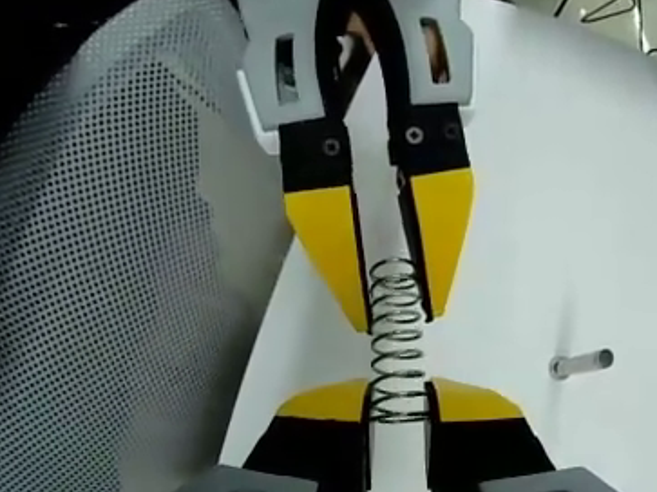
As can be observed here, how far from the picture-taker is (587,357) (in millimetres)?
174

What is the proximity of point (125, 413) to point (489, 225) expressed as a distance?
0.912ft

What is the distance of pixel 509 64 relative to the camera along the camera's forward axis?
12.51 inches

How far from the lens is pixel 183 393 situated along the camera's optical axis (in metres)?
0.246

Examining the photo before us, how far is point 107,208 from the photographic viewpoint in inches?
7.28

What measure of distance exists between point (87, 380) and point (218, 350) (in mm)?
110

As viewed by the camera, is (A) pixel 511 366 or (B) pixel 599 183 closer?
(A) pixel 511 366

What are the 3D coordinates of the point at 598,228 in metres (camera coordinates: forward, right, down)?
(0.245, 0.208, -0.010)

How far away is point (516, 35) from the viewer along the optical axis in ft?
1.098

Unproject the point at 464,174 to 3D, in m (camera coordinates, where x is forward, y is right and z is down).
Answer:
(0.119, 0.044, -0.023)

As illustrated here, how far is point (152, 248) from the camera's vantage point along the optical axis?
0.705ft

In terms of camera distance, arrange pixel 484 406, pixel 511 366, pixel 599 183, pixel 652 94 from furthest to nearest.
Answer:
pixel 652 94, pixel 599 183, pixel 511 366, pixel 484 406

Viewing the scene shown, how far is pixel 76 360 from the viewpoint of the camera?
6.85 inches

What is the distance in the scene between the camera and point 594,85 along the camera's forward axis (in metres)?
0.300

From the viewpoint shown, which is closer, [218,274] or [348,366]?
[348,366]

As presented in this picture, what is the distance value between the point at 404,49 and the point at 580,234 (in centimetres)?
22.0

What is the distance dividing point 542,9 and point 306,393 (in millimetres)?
2134

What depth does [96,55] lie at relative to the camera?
153mm

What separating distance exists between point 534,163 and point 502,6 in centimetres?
23.8

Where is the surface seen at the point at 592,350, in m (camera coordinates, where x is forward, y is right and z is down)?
(0.213, 0.179, 0.077)

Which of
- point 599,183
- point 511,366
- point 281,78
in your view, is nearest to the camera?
point 281,78

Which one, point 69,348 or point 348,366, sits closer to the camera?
point 69,348

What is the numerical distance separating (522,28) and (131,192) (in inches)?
16.36
